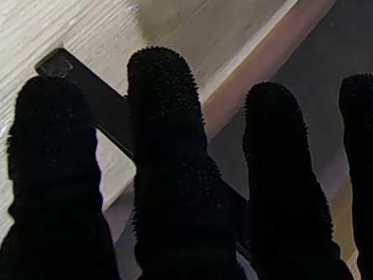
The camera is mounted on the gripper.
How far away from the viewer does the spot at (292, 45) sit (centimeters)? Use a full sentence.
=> The camera sees the spot at (292, 45) at a depth of 47.8 cm.
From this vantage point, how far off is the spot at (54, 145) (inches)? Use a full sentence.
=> The distance from the camera to the spot at (54, 145) is 4.3 in.
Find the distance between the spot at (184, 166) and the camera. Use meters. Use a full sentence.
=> The z-distance from the camera to the spot at (184, 166) is 0.105 m.
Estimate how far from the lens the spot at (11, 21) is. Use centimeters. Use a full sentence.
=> Along the camera's viewing axis, the spot at (11, 21) is 18.0 cm out.
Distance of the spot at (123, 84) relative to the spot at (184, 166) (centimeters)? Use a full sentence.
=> The spot at (184, 166) and the spot at (123, 84) sit about 19.2 cm from each other.
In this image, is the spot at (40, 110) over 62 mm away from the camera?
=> yep
